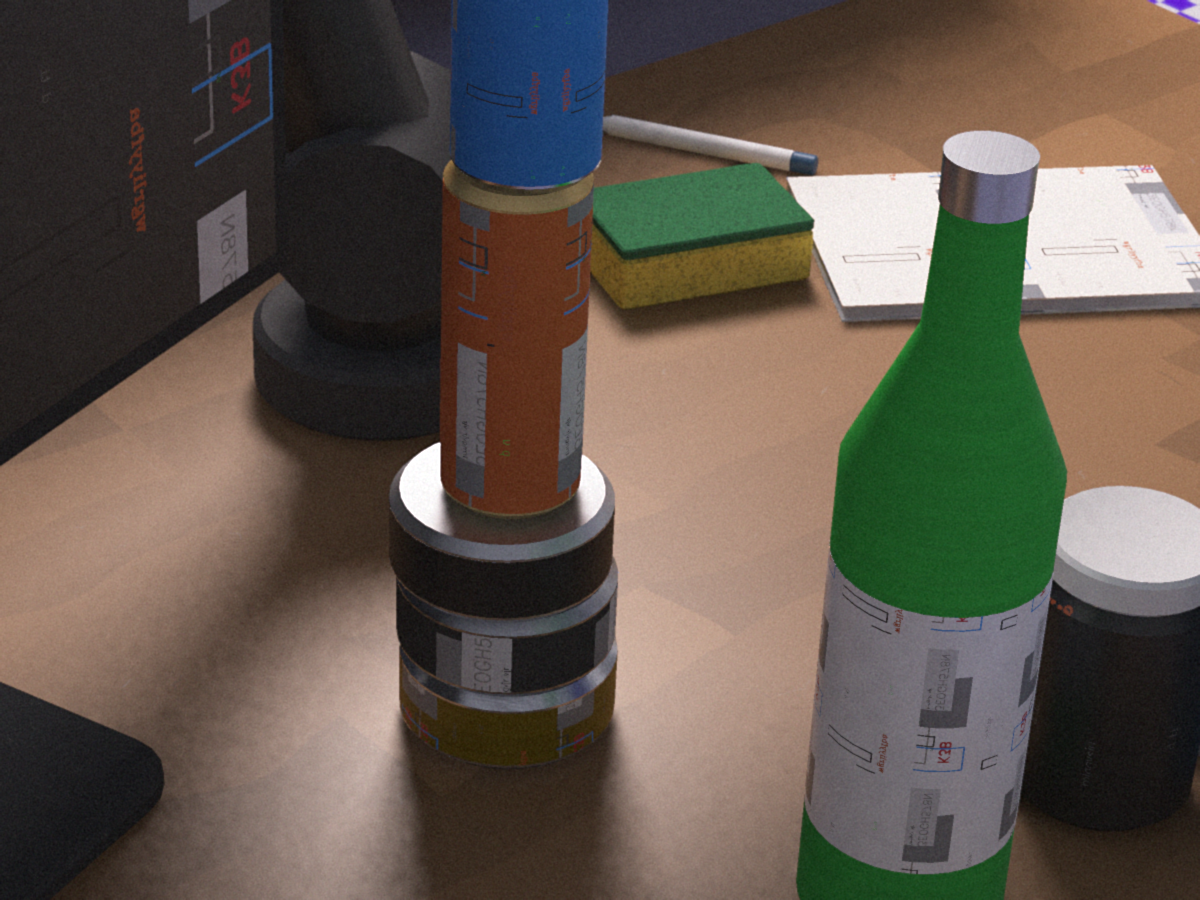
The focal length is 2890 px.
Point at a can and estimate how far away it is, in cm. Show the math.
Pixel: (498, 551)
Edge pixels: (389, 526), (612, 545)
Size in pixels = sqrt((612 - 389)**2 + (545 - 526)**2) = 224 px
Real size ~ 8.3 cm
Distance from the camera = focal length * real size / size in pixels = 2890 * 8.3 / 224 = 107.1 cm
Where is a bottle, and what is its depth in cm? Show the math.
Pixel: (938, 572)
Edge pixels: (833, 509), (1058, 532)
Size in pixels = sqrt((1058 - 833)**2 + (532 - 509)**2) = 226 px
Real size ~ 7.4 cm
Distance from the camera = focal length * real size / size in pixels = 2890 * 7.4 / 226 = 94.6 cm
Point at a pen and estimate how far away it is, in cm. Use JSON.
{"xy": [711, 144], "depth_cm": 155.1}
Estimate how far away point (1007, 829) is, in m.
1.020
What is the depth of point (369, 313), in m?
1.277
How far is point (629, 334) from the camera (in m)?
1.394
